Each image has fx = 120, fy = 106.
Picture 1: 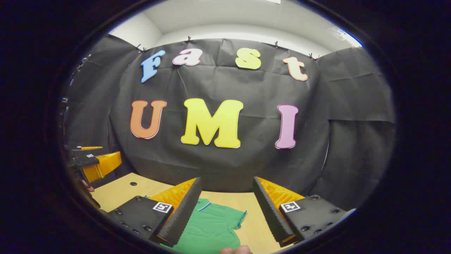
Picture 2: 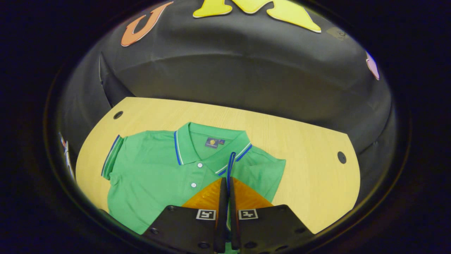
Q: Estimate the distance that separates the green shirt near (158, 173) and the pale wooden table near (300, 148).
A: That's roughly 332 mm.
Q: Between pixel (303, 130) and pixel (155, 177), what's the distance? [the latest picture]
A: Straight line: 413 mm.
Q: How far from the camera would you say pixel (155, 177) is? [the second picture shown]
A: Roughly 168 mm from the viewpoint.
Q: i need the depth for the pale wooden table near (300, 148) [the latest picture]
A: Depth: 249 mm.
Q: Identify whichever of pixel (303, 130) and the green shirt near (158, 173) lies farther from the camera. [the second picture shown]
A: I'd go with pixel (303, 130).
